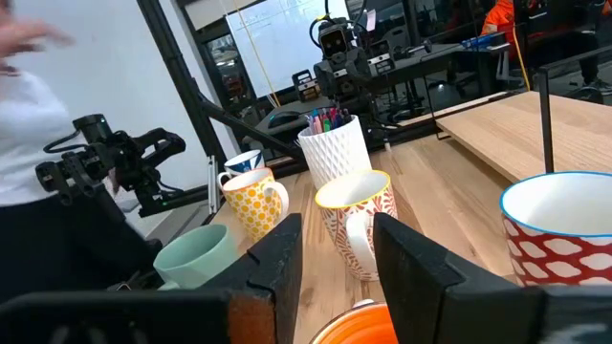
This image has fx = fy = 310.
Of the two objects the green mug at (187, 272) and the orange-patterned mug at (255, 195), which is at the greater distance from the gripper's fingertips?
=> the orange-patterned mug
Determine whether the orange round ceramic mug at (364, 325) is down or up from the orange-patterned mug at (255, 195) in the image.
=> down
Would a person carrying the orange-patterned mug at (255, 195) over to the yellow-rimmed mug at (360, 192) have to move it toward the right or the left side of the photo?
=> right
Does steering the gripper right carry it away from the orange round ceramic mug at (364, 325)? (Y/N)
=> N
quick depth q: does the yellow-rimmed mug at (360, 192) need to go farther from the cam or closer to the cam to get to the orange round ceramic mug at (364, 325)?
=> closer
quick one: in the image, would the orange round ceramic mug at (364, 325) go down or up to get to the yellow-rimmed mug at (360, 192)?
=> up
